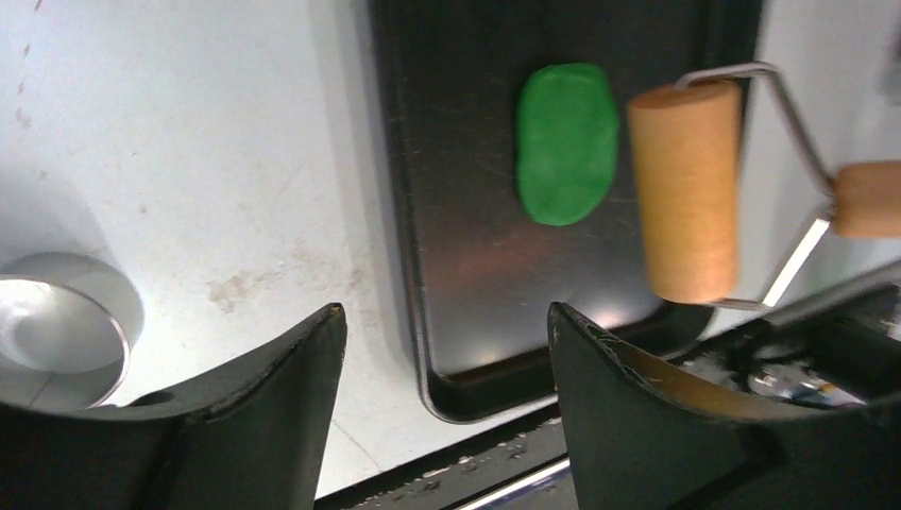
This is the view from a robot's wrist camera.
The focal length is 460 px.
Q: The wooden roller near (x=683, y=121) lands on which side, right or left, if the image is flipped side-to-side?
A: left
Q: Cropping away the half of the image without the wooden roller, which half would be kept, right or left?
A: right
